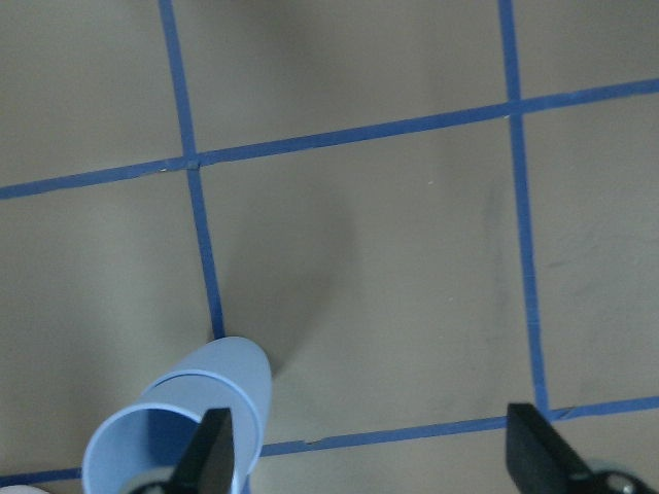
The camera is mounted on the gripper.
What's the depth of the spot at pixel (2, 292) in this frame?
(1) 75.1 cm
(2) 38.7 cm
(2) 38.7 cm

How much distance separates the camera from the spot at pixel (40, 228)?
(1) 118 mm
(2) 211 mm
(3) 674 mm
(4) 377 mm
(4) 377 mm

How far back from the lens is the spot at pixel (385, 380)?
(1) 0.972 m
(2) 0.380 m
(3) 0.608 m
(2) 0.380 m

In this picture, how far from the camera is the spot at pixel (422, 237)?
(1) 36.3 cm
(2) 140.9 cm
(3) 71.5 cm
(1) 36.3 cm

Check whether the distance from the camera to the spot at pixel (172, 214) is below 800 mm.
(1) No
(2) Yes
(2) Yes

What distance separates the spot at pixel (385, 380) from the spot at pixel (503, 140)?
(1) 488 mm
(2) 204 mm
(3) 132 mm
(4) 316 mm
(2) 204 mm

